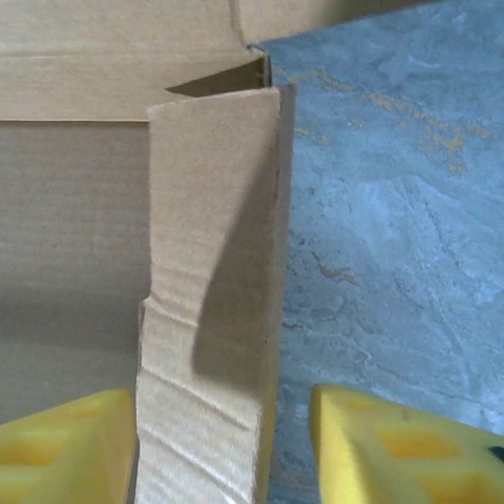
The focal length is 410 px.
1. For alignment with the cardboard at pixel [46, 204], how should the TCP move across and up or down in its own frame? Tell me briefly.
The gripper should go 59 mm left and 28 mm up.
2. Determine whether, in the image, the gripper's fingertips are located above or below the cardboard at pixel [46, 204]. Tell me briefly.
The gripper's fingertips appear below the cardboard at pixel [46, 204] in the image.
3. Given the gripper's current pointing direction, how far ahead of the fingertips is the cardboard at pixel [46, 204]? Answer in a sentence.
The along-axis distance from the fingertips to the cardboard at pixel [46, 204] works out to 63 mm.
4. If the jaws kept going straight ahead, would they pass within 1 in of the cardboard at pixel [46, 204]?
No.
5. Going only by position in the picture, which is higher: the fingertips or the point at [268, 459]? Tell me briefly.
In the picture, the fingertips appear higher than the point at [268, 459].
